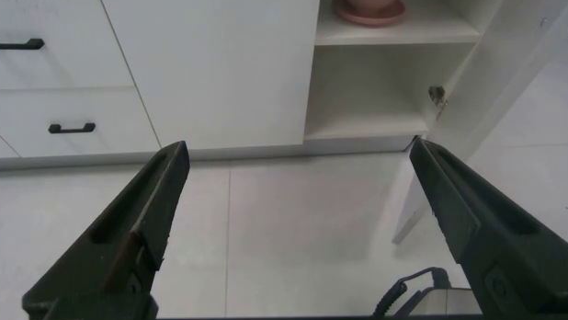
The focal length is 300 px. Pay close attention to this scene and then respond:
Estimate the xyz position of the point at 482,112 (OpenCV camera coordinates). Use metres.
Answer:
(0.463, -0.111, 0.709)

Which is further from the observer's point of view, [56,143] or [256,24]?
[56,143]

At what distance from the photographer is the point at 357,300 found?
69.1 cm

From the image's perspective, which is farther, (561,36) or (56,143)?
(56,143)

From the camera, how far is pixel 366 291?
70.7 cm

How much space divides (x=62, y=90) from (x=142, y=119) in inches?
6.65

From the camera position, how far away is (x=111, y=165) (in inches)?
35.70

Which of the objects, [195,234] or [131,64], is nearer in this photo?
[131,64]

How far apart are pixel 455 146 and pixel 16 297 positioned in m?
1.122

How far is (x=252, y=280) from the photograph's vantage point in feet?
2.323

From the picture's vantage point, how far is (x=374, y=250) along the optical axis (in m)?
0.780

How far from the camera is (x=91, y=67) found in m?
0.613

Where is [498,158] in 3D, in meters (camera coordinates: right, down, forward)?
(0.757, -0.005, 1.066)

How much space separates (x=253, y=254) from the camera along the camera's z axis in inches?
29.63

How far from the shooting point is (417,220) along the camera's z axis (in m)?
0.819

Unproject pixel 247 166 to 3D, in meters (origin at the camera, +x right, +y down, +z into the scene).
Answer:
(-0.115, 0.022, 0.931)

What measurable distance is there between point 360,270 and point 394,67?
671 millimetres

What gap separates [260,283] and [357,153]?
1.693 ft

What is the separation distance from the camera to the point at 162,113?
0.721 metres

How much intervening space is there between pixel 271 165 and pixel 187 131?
28.1 centimetres

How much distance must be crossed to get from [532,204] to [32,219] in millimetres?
1467
